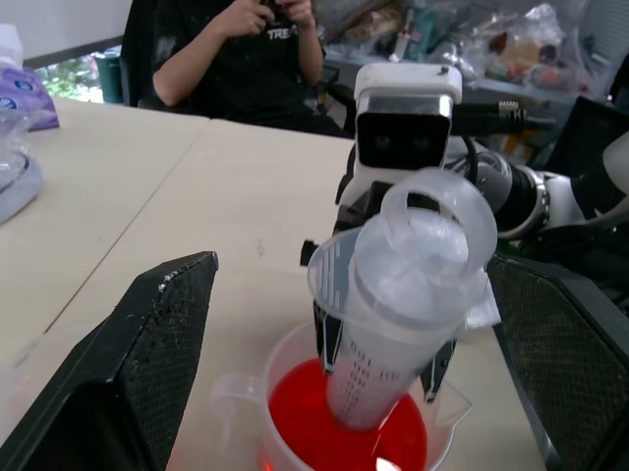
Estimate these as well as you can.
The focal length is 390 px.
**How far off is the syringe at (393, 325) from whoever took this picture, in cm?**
around 12.5 cm

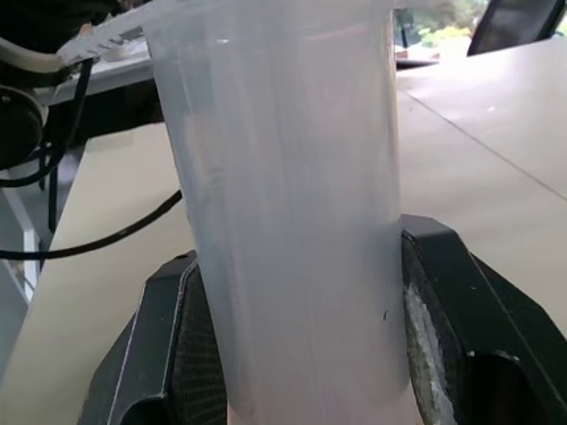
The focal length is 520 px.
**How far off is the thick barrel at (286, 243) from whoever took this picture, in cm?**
around 7.5 cm

